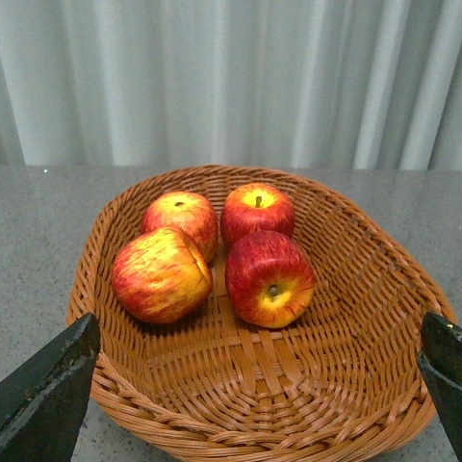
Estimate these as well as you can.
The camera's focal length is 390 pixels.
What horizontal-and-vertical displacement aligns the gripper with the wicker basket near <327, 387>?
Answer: 6.1 centimetres right and 13.8 centimetres down.
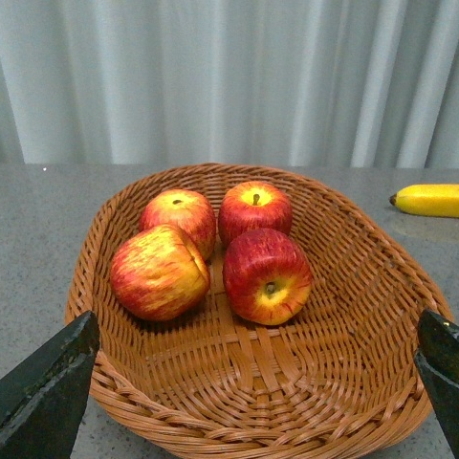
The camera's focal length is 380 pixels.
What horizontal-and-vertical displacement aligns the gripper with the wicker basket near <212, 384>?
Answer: 1.2 centimetres left and 13.5 centimetres down.
